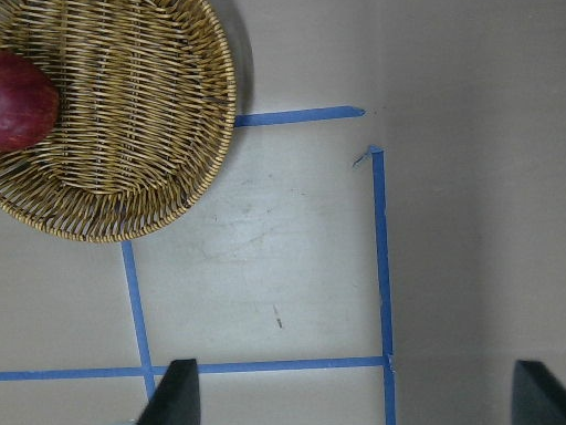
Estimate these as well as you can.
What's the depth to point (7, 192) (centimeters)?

I'd say 45.1 cm.

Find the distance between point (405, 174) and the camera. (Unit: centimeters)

Depth: 44.5 cm.

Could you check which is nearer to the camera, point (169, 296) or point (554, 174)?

I'd say point (554, 174).

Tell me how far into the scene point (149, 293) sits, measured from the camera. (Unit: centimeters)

It's 50.2 cm away.

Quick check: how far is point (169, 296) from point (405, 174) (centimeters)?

Straight line: 24.8 cm.

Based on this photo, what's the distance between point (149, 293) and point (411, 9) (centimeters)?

I'd say 34.6 cm.

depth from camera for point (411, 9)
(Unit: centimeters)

It's roughly 40.9 cm from the lens.

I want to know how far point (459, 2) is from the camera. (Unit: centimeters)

Maybe 40.3 cm.

